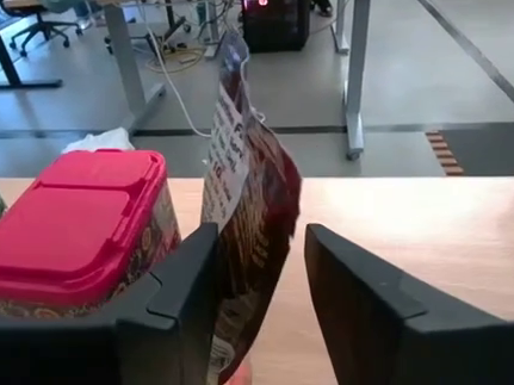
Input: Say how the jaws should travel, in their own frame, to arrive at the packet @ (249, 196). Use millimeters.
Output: 5 mm left / 15 mm up / 3 mm back
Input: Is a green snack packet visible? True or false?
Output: false
